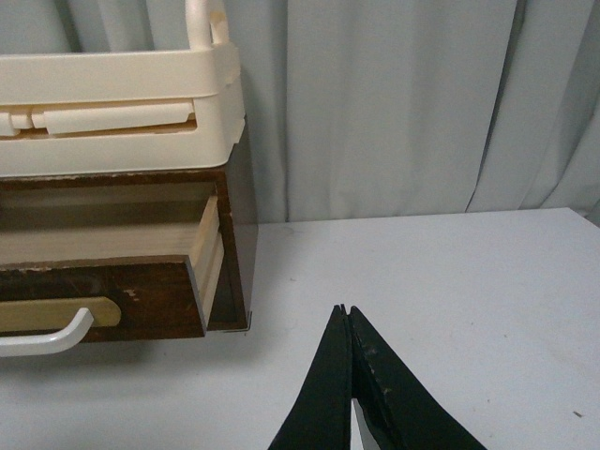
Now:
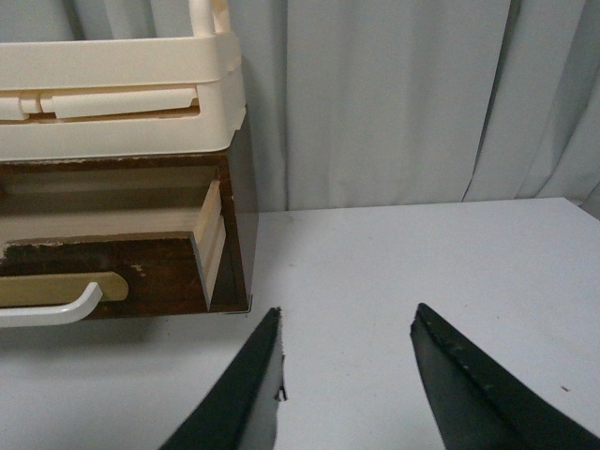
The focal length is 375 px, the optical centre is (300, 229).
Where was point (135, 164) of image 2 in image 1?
[130, 180]
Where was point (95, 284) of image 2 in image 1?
[85, 310]
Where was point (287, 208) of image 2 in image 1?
[287, 219]
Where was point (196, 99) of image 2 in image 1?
[193, 114]
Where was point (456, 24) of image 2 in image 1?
[459, 34]
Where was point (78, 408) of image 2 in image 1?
[69, 434]
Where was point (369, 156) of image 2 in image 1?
[371, 166]
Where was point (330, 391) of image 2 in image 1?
hidden
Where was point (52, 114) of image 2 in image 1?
[44, 130]
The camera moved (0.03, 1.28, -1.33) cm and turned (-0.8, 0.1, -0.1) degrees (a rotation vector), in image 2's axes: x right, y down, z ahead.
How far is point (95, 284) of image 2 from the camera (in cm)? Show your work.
Match in image 1: (85, 310)
Lens distortion: small
With the camera's turn undone = (85, 310) rotated by (0.8, -0.1, 0.1) degrees = (85, 304)
Shift in y = 304 - 284 = 20 px
Pixels from centre = 304 - 229 = 75 px
Depth = (focal length · move down - pixels from centre · move ahead) / shift = (375 · 1.28 - 75 · (-1.33)) / 20 = (480 - (-99.75)) / 20 = 579.75 / 20 = 29.0 cm
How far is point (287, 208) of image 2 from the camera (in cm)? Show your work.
Match in image 1: (287, 219)
Lens distortion: small
With the camera's turn undone = (287, 219) rotated by (0.8, -0.1, 0.1) degrees = (286, 214)
Shift in y = 214 - 208 = 6 px, too small to triangulate
Depth ≈ 72.2 cm
